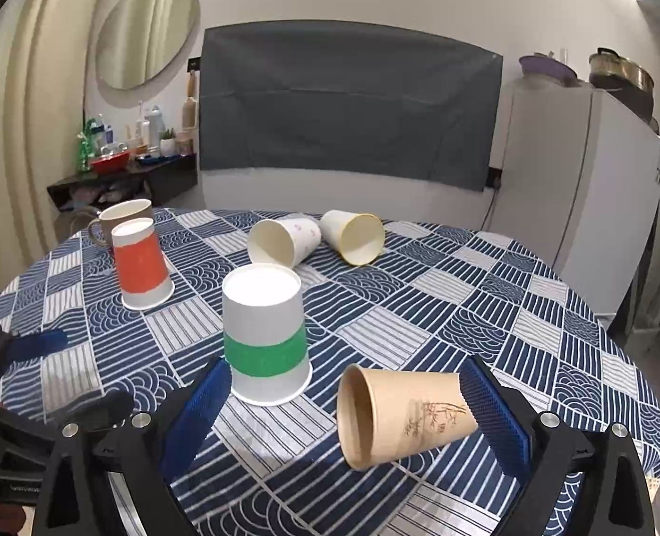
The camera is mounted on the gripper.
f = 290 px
- What's the front-to-back distance from point (517, 422) to point (465, 390), relative to the camera? Roughly is fine. Reply in plain English.
- The extra depth of point (465, 390) over point (517, 422) is 4 centimeters.
- Let me check the distance from point (209, 129) to point (217, 164). Roughly is fine. Reply in plain English.
- As the crow flies, point (209, 129) to point (217, 164) is 15 centimeters.
- Could you figure out which of point (460, 191) and point (202, 343) is farther away? Reply in plain English.
- In this photo, of point (460, 191) and point (202, 343), the more distant one is point (460, 191).
